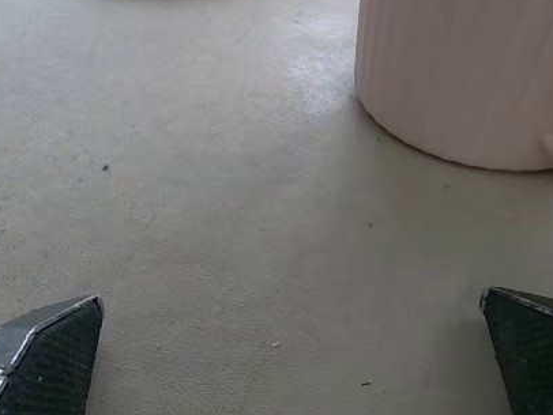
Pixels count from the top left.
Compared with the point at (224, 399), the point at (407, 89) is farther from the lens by 4.0 centimetres.
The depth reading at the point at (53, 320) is 7.7 centimetres.
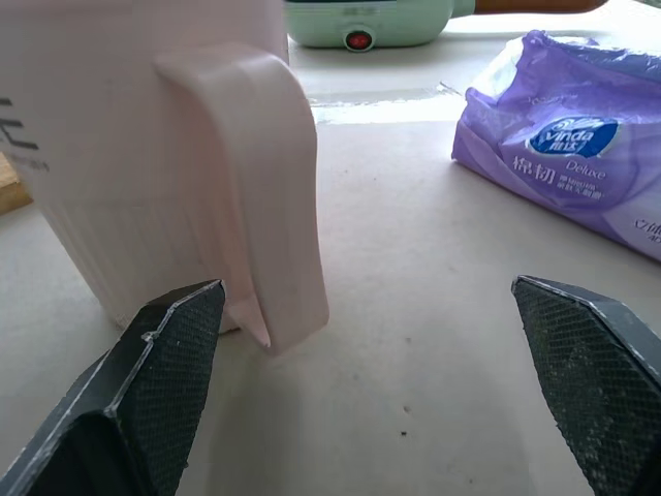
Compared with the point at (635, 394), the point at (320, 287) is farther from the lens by 5.2 centimetres.
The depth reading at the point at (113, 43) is 7.4 centimetres.
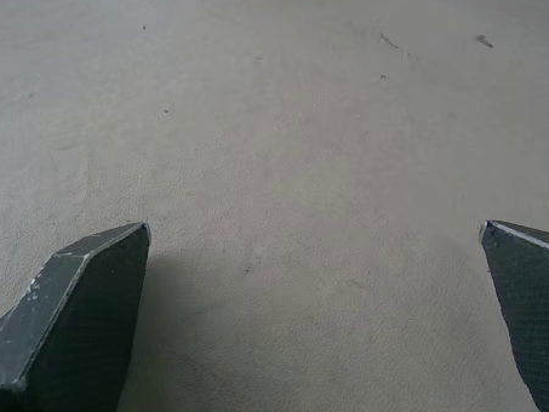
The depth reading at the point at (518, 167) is 13.9 centimetres.
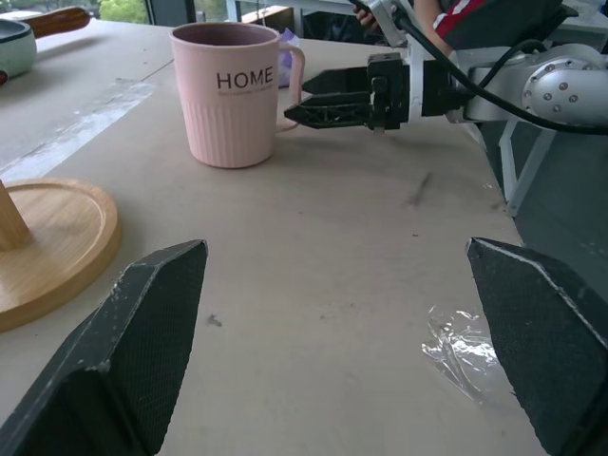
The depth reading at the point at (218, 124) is 28.9 centimetres.
